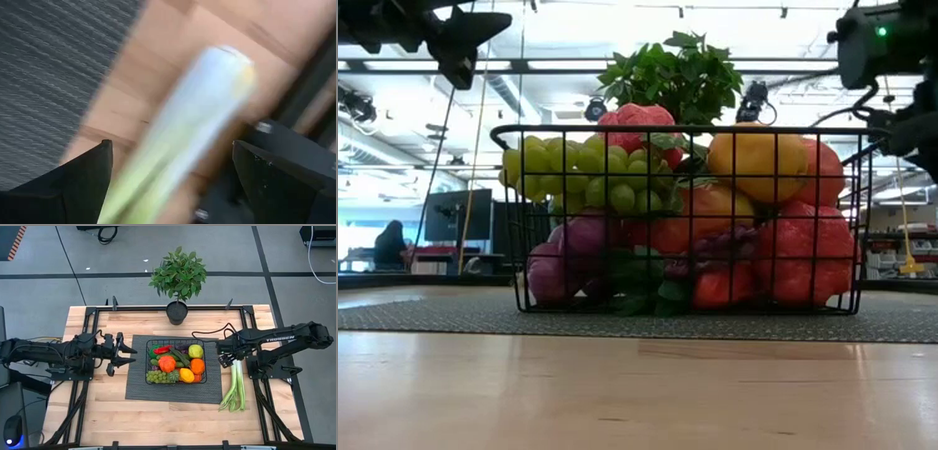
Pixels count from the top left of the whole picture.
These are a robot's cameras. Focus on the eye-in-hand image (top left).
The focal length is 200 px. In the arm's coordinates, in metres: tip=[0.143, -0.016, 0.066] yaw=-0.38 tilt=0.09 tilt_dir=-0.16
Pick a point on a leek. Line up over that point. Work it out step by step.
Leek: pixel (177, 137)
Where the gripper would land: (163, 109)
Gap right in the image: about 0.010 m
Gap up in the image: about -0.020 m
Image right, in the arm's axes = (cos(yaw), sin(yaw)) = (cos(-0.38), sin(-0.38)) = (0.929, -0.371)
Image up, in the arm's axes = (-sin(yaw), cos(yaw)) = (0.371, 0.929)
Move = gap right * image right + gap up * image up = 0.010 * (0.929, -0.371) + (-0.020) * (0.371, 0.929) = (0.002, -0.022) m
Target = tip + move = (0.143, -0.016) + (0.002, -0.022) = (0.145, -0.038) m
Distance to move = sqrt(0.002^2 + (-0.022)^2) = 0.022 m
Lined up already (within 0.02 m)? 0.022 >= 0.02, so no
